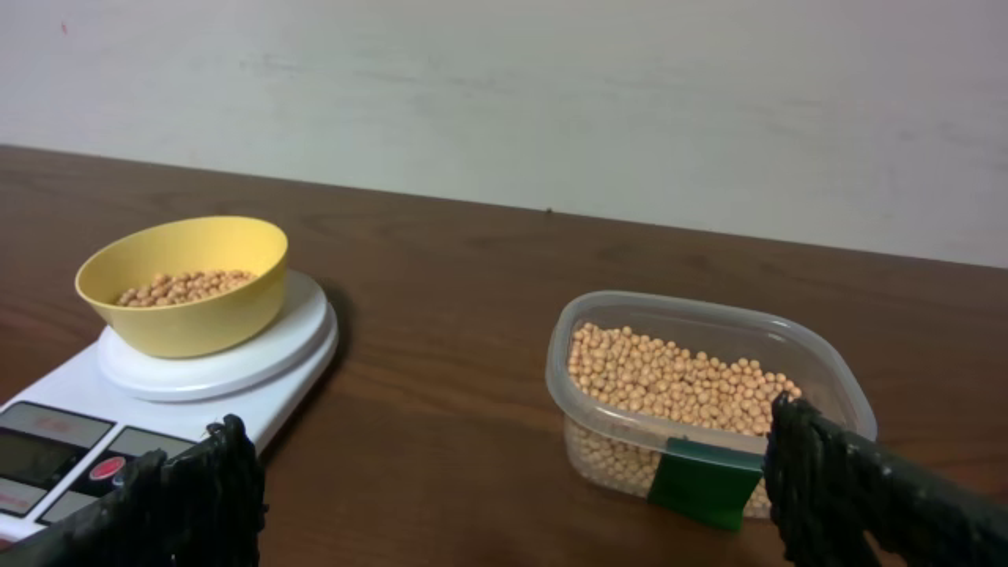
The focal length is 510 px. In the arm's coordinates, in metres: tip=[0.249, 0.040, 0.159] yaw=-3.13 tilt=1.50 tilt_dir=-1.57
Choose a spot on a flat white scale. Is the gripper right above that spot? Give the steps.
Flat white scale: pixel (221, 370)
Spot straight below the gripper: below the image
Gap right in the image ≈ -0.159 m
Gap up in the image ≈ 0.172 m
Image right, in the arm's axes = (cos(yaw), sin(yaw)) = (cos(-3.13), sin(-3.13)) = (-1.000, -0.012)
Image up, in the arm's axes = (-sin(yaw), cos(yaw)) = (0.012, -1.000)
Move = gap right * image right + gap up * image up = -0.159 * (-1.000, -0.012) + 0.172 * (0.012, -1.000) = (0.161, -0.170) m
Goal = tip + move = (0.249, 0.040) + (0.161, -0.170) = (0.410, -0.130) m
Distance to move = sqrt(0.161^2 + (-0.170)^2) = 0.234 m
Lined up (within 0.02 m)? 0.234 >= 0.02, so no
